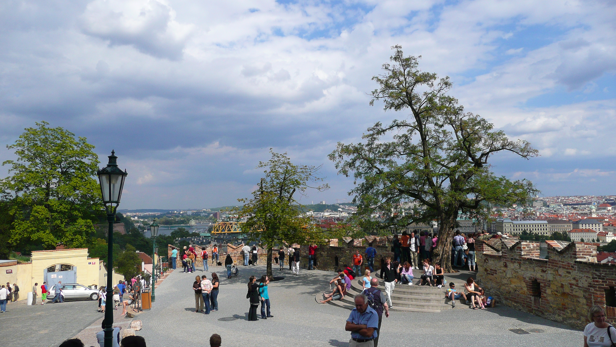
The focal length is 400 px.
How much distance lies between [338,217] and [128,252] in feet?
163

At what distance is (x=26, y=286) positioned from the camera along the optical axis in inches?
997

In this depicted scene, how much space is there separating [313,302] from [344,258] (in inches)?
302

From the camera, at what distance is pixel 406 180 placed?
17000 mm

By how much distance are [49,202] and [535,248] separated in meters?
29.6

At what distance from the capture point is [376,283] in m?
8.51

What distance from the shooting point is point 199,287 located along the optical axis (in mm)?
14094

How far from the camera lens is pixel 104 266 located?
33.0 meters

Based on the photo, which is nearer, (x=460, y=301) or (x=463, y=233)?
(x=460, y=301)

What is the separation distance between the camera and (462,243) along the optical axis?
17328 mm

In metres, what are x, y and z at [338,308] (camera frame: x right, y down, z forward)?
(1.07, 4.79, 14.34)

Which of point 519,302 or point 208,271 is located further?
point 208,271

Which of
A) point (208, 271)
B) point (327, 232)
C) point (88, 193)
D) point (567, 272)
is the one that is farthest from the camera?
point (88, 193)

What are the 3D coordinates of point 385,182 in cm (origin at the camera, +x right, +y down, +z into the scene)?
(335, 40, 1750)

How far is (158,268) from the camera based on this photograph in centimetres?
2453

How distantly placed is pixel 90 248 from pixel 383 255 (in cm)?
2656

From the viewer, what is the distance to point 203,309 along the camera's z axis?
1459cm

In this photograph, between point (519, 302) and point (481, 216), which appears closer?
point (519, 302)

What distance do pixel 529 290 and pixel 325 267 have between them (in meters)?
13.2

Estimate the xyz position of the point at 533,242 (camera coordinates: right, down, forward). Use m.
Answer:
(7.51, 2.29, 13.45)

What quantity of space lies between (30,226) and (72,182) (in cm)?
394

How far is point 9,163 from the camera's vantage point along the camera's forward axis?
2844cm

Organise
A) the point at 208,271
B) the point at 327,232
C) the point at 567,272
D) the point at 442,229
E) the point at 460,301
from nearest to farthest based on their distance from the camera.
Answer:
the point at 567,272
the point at 460,301
the point at 442,229
the point at 327,232
the point at 208,271
